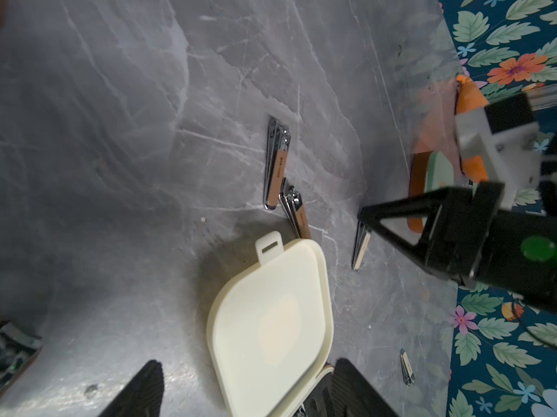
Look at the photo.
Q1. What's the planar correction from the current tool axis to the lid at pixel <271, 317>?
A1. 1.3 cm right and 4.8 cm down.

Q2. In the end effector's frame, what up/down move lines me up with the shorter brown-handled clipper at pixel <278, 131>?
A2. 6.5 cm up.

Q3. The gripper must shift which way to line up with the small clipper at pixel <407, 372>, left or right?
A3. Right.

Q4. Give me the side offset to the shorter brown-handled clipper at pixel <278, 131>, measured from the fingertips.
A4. 1.8 cm right.

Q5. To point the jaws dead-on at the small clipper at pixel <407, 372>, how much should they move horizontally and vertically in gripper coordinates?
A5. 23.4 cm right and 26.6 cm down.

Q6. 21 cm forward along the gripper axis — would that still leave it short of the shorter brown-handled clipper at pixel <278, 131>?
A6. No.

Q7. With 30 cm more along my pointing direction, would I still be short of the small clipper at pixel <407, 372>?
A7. No.

